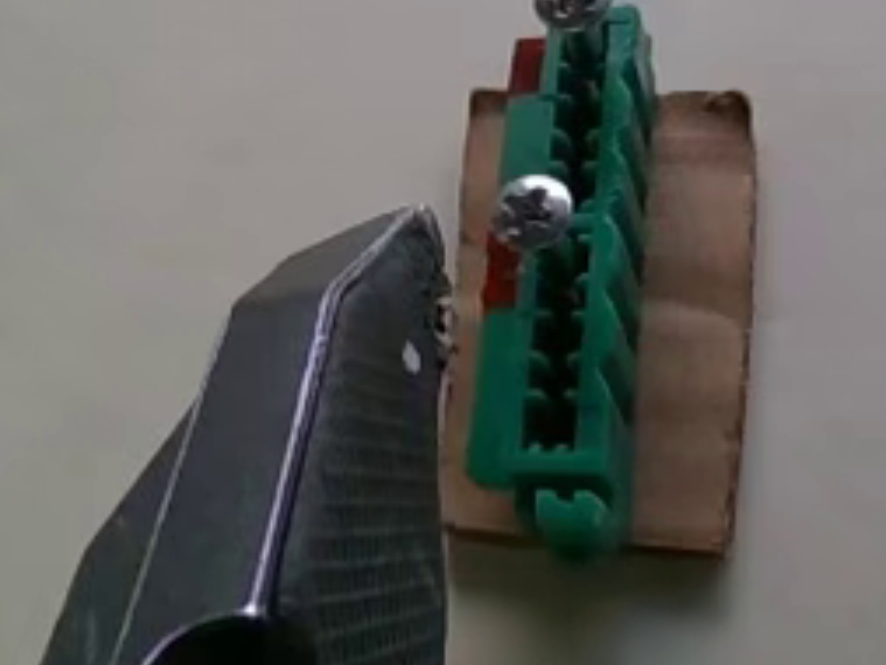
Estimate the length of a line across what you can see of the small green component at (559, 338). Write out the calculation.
Physical size ≈ 4.7 cm
Opposite edges: (546, 542), (579, 29)
Apparent size = √((579 − 546)² + (542 − 29)²) = 514 px
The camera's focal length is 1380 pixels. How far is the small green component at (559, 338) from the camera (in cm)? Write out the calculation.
Depth = focal length × physical size / apparent size = 1380 × 4.7 / 514 = 12.6 cm
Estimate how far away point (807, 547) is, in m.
0.122
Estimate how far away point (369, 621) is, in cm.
7.3
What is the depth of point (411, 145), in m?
0.150
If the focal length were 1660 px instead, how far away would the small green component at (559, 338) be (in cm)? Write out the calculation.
Depth = focal length × physical size / apparent size = 1660 × 4.7 / 514 = 15.2 cm
